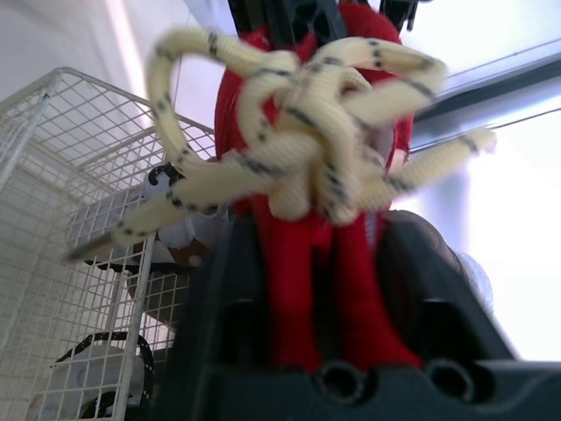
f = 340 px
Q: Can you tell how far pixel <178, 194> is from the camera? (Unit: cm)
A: It's roughly 7.0 cm from the lens.
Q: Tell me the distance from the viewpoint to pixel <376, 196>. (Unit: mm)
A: Around 63 mm.
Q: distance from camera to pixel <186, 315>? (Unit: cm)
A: Estimated at 6.0 cm.
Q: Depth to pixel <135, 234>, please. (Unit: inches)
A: Looks like 3.0 in.
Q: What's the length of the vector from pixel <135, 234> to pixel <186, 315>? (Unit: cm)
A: Roughly 2.5 cm.
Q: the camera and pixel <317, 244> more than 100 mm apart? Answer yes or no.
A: No.
